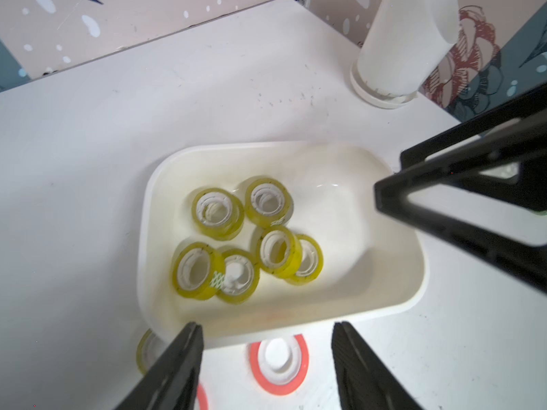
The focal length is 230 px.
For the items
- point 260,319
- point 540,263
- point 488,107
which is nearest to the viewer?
point 540,263

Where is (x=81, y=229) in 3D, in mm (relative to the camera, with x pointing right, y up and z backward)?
(-205, -25, -240)

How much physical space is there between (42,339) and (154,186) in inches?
6.21

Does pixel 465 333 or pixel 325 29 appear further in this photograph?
pixel 325 29

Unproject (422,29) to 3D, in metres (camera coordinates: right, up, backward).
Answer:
(0.183, 0.203, -0.285)

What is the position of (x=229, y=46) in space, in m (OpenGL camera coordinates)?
(-0.081, 0.270, -0.411)

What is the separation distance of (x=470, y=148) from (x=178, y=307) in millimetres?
235

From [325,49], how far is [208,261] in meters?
0.440

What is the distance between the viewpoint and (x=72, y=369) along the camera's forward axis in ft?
0.627

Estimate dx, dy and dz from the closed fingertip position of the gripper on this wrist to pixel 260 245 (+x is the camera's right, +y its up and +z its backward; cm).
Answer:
(-1.2, 0.9, -14.4)

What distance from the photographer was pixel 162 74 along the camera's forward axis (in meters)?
0.357

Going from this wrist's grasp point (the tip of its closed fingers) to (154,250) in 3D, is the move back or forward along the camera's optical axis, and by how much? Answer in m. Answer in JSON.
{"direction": "forward", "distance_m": 0.093}

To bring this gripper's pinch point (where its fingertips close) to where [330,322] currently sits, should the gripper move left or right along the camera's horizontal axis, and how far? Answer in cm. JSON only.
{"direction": "right", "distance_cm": 4.4}

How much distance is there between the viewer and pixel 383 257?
0.262 meters

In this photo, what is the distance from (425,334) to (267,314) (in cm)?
16.8

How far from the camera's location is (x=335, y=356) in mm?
95

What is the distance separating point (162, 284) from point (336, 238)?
19.0 centimetres

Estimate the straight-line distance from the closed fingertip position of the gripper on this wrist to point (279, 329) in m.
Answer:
0.080

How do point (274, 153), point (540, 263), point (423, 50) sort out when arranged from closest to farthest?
1. point (540, 263)
2. point (274, 153)
3. point (423, 50)

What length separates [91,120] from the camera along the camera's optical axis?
0.987 feet

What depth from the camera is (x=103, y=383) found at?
0.624ft

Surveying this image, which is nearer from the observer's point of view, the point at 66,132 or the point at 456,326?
the point at 456,326

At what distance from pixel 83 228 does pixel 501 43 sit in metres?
0.651

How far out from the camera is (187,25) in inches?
17.71

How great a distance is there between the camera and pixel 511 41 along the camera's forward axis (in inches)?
14.65

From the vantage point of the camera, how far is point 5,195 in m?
0.243

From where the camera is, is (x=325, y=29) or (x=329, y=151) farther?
(x=325, y=29)
